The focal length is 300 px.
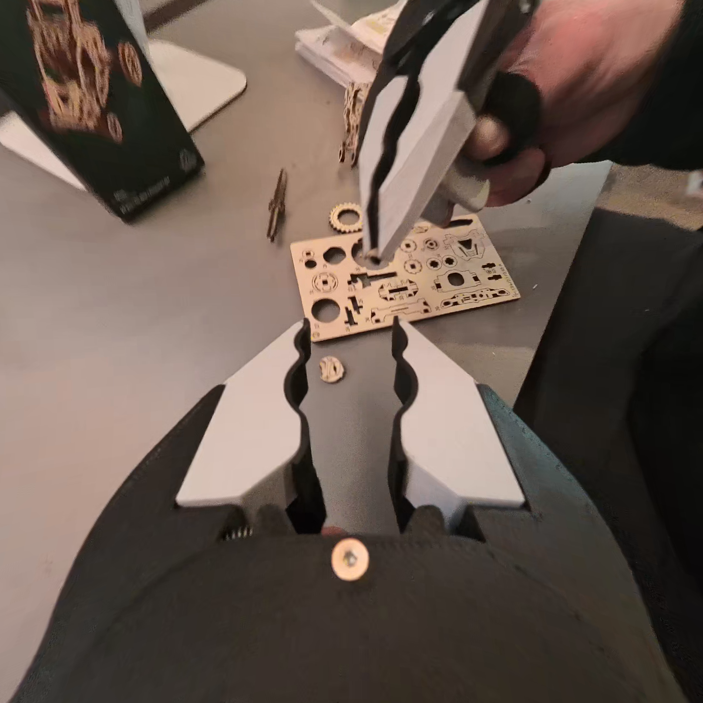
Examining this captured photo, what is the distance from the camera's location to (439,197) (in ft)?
0.548

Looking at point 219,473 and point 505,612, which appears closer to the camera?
point 505,612

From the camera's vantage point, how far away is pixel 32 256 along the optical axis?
0.823ft

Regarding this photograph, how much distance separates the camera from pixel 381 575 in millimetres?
47

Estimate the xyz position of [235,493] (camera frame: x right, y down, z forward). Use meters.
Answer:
(-0.024, 0.030, 0.063)

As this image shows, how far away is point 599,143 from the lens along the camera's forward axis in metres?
0.180

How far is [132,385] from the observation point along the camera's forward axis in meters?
0.208

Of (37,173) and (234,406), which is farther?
(37,173)

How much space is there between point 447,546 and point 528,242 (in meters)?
0.278

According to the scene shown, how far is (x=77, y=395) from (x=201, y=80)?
0.369m

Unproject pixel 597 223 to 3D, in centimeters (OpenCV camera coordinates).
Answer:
(22.3, -11.5, 27.0)

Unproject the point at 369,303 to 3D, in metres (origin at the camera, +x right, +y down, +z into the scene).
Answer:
(0.013, -0.036, 0.226)

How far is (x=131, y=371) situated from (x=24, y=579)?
0.124 meters

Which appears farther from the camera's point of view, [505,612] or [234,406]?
[234,406]

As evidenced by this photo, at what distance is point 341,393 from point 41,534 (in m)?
0.192

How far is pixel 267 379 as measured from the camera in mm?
95

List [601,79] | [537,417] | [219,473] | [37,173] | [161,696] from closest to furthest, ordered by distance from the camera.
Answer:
1. [161,696]
2. [219,473]
3. [601,79]
4. [537,417]
5. [37,173]

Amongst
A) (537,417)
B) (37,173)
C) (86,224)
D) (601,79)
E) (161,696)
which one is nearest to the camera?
(161,696)

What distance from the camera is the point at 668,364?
204 millimetres

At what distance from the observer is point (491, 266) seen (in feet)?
0.801

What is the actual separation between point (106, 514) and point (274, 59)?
501 mm

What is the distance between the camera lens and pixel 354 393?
0.673 feet

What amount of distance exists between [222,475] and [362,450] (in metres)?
0.134
